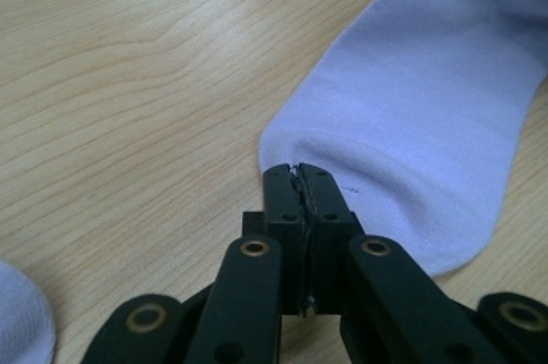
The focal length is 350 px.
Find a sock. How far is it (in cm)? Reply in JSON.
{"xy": [401, 116], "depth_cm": 12.4}
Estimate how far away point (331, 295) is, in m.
0.077
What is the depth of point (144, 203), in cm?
11.7
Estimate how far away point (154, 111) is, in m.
0.137
